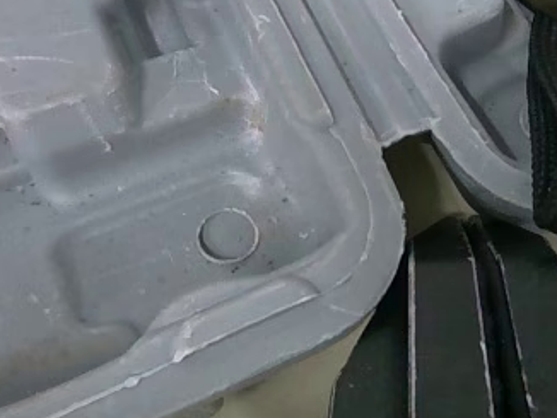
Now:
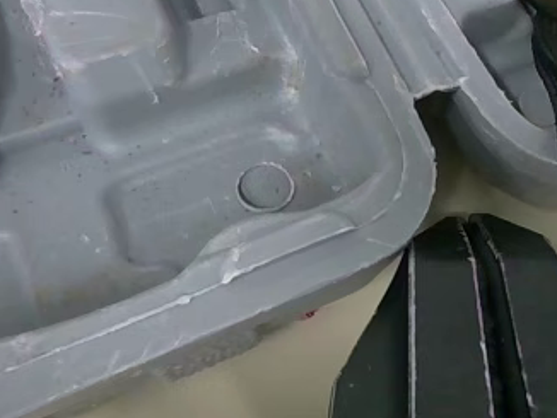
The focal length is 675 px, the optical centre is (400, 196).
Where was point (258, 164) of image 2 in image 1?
[220, 211]
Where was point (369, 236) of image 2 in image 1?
[333, 303]
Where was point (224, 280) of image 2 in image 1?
[175, 359]
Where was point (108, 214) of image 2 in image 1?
[59, 277]
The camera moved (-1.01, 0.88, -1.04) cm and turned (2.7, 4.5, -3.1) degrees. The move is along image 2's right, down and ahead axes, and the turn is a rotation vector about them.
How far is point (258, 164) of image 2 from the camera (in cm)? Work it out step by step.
Match in image 1: (220, 211)
Lens distortion: small
Without the rotation = (220, 211) rotated by (-2.7, -4.5, 3.1) degrees = (160, 232)
Parallax in x = 160 - 258 = -98 px
Pixels from centre = 160 - 400 = -240 px
Depth = (focal length * move right - pixels from centre * move ahead) / parallax = (675 * (-1.01) - (-240) * (-1.04)) / (-98) = (-681.75 - 249.6) / (-98) = -931.35 / (-98) = 9.5 cm
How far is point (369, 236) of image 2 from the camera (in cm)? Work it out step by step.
Match in image 1: (333, 303)
Lens distortion: small
Without the rotation = (333, 303) rotated by (-2.7, -4.5, 3.1) degrees = (271, 332)
Parallax in x = 271 - 369 = -98 px
Pixels from centre = 271 - 400 = -129 px
Depth = (focal length * move right - pixels from centre * move ahead) / parallax = (675 * (-1.01) - (-129) * (-1.04)) / (-98) = (-681.75 - 134.16) / (-98) = -815.91 / (-98) = 8.3 cm
